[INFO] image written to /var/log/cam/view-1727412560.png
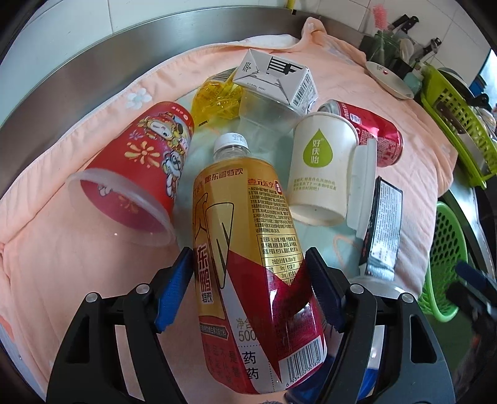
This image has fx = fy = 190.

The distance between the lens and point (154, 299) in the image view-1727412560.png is 7 centimeters.
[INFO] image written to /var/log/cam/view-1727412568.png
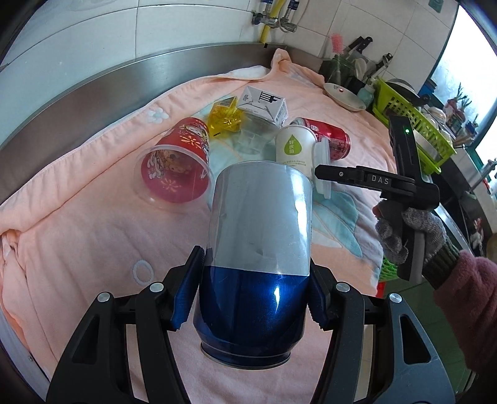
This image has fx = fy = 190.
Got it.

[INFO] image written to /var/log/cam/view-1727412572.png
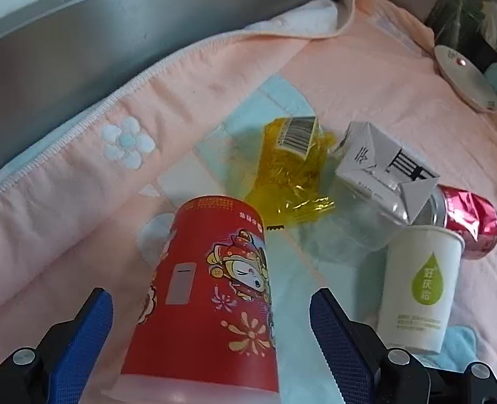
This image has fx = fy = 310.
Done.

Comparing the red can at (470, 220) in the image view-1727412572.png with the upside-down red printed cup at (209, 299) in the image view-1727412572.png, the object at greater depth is the red can.
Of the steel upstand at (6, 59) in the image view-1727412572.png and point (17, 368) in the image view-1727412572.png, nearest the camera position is point (17, 368) in the image view-1727412572.png.
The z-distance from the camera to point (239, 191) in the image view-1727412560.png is 11 centimeters.
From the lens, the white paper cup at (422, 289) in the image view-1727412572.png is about 18 centimeters away.
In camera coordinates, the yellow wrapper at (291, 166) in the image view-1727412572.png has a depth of 21 centimeters.
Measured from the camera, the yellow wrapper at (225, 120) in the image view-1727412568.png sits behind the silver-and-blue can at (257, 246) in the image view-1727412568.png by 19 centimeters.
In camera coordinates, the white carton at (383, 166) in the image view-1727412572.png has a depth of 19 centimeters.
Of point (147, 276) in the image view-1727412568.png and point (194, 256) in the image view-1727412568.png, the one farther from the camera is point (147, 276) in the image view-1727412568.png.
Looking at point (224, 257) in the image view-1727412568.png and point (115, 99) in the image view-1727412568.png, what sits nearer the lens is point (224, 257) in the image view-1727412568.png.
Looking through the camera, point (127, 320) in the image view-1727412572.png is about 18 centimeters away.
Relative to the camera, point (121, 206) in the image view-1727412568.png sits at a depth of 20 centimeters.
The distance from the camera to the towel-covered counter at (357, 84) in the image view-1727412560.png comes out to 34 centimeters.
